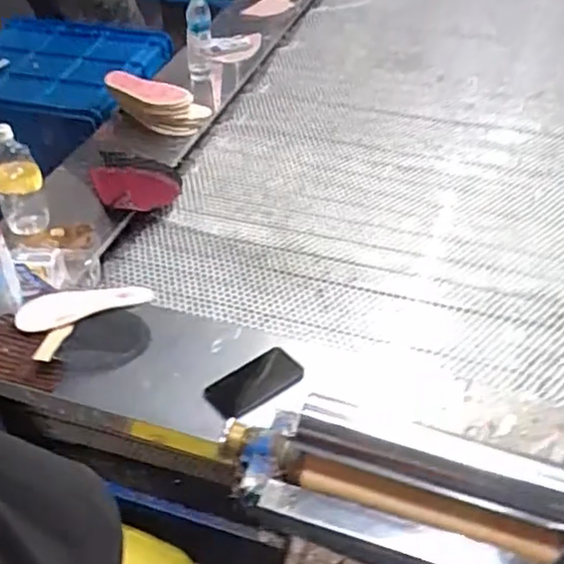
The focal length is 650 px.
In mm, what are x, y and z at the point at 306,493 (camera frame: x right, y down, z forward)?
(23, 199, 595)

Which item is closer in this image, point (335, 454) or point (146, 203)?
point (335, 454)

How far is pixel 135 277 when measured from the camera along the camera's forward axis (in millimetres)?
1320

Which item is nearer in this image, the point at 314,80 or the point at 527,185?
the point at 527,185

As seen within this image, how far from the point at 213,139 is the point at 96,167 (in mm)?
308

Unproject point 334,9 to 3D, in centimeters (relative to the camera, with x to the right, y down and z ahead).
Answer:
(16.2, -84.9, 221.5)

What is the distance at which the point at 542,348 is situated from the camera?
47.08 inches

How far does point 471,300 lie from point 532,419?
0.313m

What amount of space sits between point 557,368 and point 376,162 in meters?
0.684

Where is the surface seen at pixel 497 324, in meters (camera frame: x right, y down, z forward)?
(0.397, 0.083, 1.230)

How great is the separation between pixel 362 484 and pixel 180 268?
839mm

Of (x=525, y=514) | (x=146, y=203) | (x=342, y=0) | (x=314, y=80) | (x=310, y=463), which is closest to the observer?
(x=525, y=514)

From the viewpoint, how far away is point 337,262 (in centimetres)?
134.9

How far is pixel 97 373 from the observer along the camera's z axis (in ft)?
3.502

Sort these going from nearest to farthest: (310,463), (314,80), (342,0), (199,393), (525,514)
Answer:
(525,514) → (310,463) → (199,393) → (314,80) → (342,0)

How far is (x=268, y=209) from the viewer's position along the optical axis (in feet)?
4.912

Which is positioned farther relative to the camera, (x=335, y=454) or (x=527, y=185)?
(x=527, y=185)

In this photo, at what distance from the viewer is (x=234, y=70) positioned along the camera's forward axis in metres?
1.829

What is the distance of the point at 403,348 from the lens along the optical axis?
1.173m

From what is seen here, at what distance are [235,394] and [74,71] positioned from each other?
1.123 meters

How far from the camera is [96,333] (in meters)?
1.122

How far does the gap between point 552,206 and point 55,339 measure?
3.534 feet

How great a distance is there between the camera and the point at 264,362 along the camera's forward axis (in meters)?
1.066
